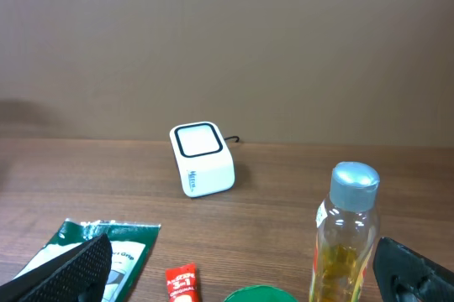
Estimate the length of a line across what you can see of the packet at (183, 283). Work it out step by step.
Real size ~ 3.1 cm
Endpoints: (166, 286), (196, 282)
Size in the image = sqrt((196 - 166)**2 + (286 - 282)**2) = 30 px
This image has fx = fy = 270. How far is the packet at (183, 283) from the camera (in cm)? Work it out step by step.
Depth = focal length * real size / size in the image = 270 * 3.1 / 30 = 27.9 cm
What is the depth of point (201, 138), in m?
0.48
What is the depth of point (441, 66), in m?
0.52
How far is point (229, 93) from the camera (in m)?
0.60
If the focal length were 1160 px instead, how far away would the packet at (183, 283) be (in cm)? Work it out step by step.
Depth = focal length * real size / size in the image = 1160 * 3.1 / 30 = 119.9 cm
